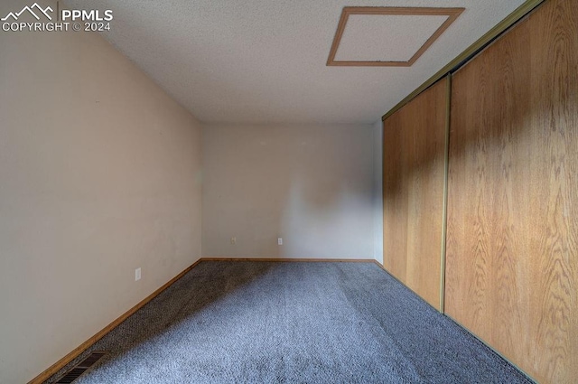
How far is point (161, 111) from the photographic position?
2.48 meters

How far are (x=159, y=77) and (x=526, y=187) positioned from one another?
321 cm

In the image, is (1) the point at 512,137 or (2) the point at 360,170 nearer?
(1) the point at 512,137

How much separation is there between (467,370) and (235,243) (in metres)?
3.11

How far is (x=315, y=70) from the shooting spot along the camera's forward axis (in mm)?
2031

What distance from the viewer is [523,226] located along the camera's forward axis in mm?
1345

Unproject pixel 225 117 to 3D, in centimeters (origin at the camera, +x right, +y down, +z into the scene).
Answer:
(-100, -118, 333)

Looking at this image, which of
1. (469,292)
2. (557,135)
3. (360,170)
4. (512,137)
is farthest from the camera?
(360,170)

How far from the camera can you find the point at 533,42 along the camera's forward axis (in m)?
1.29

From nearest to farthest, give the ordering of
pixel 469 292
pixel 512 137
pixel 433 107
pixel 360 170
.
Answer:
pixel 512 137
pixel 469 292
pixel 433 107
pixel 360 170

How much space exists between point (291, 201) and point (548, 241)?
2.84m

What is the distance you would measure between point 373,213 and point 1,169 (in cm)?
389

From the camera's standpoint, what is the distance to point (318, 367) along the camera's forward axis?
143 cm

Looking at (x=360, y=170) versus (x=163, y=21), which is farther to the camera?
(x=360, y=170)

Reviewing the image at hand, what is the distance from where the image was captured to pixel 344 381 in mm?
1319

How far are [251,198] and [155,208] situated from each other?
154cm

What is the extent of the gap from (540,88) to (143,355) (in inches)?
122

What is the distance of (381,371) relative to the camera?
4.58 feet

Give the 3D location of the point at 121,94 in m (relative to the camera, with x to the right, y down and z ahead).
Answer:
(-1.49, -0.87, 1.89)

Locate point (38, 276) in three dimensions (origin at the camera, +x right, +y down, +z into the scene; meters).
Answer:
(-1.48, 0.50, 1.25)

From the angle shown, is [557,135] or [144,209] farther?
[144,209]

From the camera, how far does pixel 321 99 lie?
270 cm

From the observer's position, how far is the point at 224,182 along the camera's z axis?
12.0 feet
